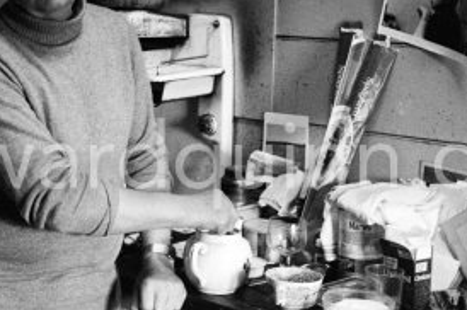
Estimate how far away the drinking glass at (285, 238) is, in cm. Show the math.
Endpoints: (287, 220), (287, 265)
Actual size ~ 11.1 cm
Apparent size = 265 - 220 = 45 px
Focal length ~ 830 px
Distance from the camera = focal length * actual size / apparent size = 830 * 11.1 / 45 = 204.7 cm
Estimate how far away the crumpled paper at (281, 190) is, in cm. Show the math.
Endpoints: (299, 170), (273, 209)
Actual size ~ 12.5 cm
Apparent size = sqrt((299 - 273)**2 + (209 - 170)**2) = 47 px
Distance from the camera = focal length * actual size / apparent size = 830 * 12.5 / 47 = 220.7 cm
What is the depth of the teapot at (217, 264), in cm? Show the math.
Endpoints: (183, 256), (252, 256)
Actual size ~ 15.5 cm
Apparent size = 252 - 183 = 69 px
Distance from the camera = focal length * actual size / apparent size = 830 * 15.5 / 69 = 186.4 cm
